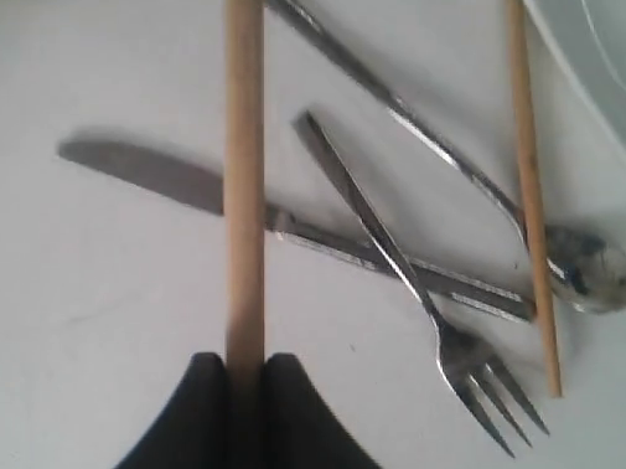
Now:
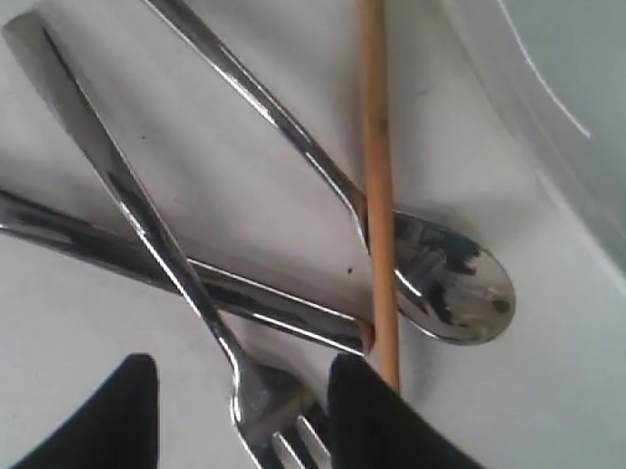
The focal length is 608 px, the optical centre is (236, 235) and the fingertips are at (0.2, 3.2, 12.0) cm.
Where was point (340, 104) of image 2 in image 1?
[501, 151]
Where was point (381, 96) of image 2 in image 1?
[530, 140]
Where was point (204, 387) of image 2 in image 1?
[417, 342]
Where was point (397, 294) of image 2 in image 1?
[550, 278]
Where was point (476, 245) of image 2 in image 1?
[607, 243]
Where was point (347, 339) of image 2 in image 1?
[517, 311]
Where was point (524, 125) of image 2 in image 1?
out of view
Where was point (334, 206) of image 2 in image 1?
[501, 221]
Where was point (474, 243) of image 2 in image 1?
[605, 242]
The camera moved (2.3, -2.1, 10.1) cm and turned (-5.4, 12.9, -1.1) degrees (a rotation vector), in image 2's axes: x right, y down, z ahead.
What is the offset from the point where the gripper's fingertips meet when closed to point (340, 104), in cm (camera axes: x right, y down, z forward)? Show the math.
Same point in image 1: (501, 151)
Lens distortion: small, but the parallax is too slight for a reliable depth
Depth by eye ~ 16.7 cm
Right of the camera = (x - centre x) * depth / focal length = (340 - 236) * 16.7 / 608 = 2.9 cm
Down from the camera = (y - centre y) * depth / focal length = (104 - 235) * 16.7 / 608 = -3.6 cm
Offset = (right, down, depth) - fingertips = (2.9, -3.6, 16.7) - (0.2, 3.2, 12.0) = (2.7, -6.8, 4.7) cm
If I closed now, would that point be between the fingertips? no
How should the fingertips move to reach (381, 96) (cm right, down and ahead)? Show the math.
Same point in image 1: (530, 140)
Lens distortion: small
With the camera's turn undone = (530, 140) rotated by (5.4, -12.9, 1.1) degrees = (381, 94)
Disparity in y = 94 - 96 = -2 px, too small to triangulate
Depth by eye ~ 16.2 cm
Right of the camera = (x - centre x) * depth / focal length = (381 - 236) * 16.2 / 608 = 3.9 cm
Down from the camera = (y - centre y) * depth / focal length = (96 - 235) * 16.2 / 608 = -3.7 cm
Offset = (right, down, depth) - fingertips = (3.9, -3.7, 16.2) - (0.2, 3.2, 12.0) = (3.7, -6.9, 4.2) cm
If I closed now, would that point be between the fingertips? no
